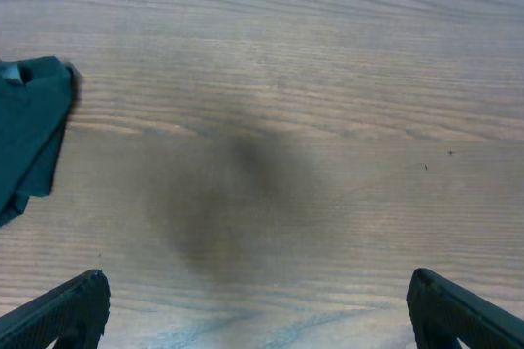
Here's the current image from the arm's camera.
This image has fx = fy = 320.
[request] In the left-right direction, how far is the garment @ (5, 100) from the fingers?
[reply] Left by 10.0in
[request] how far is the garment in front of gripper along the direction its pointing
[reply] 9.8in
